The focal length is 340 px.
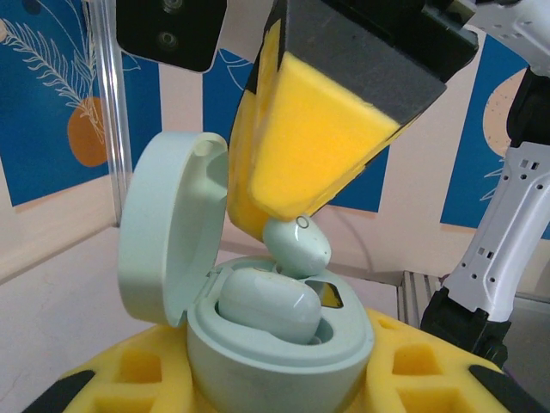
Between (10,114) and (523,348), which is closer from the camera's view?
(523,348)

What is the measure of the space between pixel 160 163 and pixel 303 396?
0.052m

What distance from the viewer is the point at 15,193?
2.086ft

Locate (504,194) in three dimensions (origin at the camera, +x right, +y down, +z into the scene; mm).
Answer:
(251, -12, 368)

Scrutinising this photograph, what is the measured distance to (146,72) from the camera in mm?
778

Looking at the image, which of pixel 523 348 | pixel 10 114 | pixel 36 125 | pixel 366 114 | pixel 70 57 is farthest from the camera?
pixel 70 57

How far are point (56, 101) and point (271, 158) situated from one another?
30.67 inches

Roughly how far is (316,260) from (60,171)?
31.40 inches

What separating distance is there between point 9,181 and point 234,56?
495 mm

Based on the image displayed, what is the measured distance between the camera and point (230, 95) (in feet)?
2.426

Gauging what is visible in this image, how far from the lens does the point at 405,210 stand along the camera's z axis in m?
0.704

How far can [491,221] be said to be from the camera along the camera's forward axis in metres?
0.373

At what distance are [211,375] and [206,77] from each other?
0.759m

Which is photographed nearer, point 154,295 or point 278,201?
point 154,295

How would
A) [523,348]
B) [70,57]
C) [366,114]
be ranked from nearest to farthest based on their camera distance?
[366,114] → [523,348] → [70,57]

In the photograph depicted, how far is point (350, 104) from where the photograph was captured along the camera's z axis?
3.17 inches

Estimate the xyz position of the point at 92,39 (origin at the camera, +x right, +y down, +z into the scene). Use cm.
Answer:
(-41.0, -37.3, 74.9)

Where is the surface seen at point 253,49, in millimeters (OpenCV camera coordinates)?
(-10, -73, 157)

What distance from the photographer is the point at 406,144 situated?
25.98 inches

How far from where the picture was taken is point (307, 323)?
68 mm

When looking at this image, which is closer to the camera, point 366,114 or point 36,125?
point 366,114

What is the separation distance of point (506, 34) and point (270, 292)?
313mm

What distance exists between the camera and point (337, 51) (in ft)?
0.286
